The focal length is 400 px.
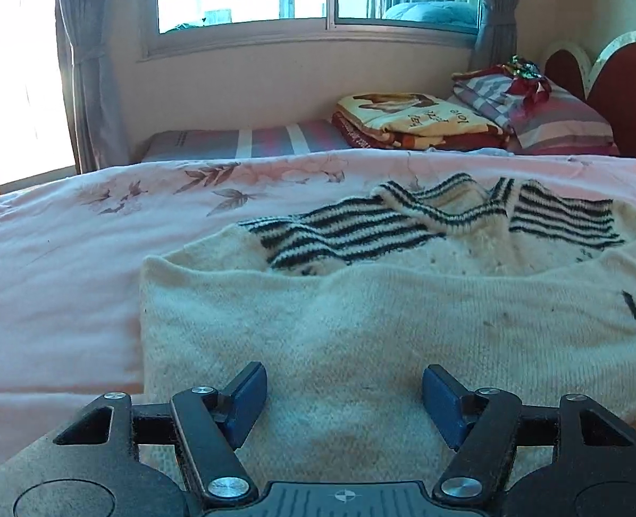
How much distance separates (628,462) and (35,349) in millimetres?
266

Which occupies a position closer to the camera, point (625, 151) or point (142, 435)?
point (142, 435)

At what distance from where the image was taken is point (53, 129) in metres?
2.28

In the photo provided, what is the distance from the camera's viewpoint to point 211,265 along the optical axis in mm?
243

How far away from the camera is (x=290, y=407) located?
0.481ft

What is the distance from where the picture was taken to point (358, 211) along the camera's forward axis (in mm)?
303

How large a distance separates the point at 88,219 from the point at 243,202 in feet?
0.50

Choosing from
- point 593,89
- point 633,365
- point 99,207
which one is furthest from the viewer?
point 593,89

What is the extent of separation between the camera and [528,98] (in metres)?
1.24

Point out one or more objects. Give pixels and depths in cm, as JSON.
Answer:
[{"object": "pink bedcover", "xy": [26, 282], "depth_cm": 24.5}, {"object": "cream knit sweater", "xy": [398, 303], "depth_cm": 18.7}]

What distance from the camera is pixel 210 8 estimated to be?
1.66 meters

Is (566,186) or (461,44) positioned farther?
(461,44)

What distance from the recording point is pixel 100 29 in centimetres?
133.3

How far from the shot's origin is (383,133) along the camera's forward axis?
4.030 feet

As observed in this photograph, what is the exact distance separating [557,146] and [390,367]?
1409 mm

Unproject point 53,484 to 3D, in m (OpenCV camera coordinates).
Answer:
(-0.050, 0.040, 0.052)

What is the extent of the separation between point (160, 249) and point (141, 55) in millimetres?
1765

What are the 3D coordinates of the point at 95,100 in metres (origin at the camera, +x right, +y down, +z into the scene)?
(-0.996, -0.706, 1.465)
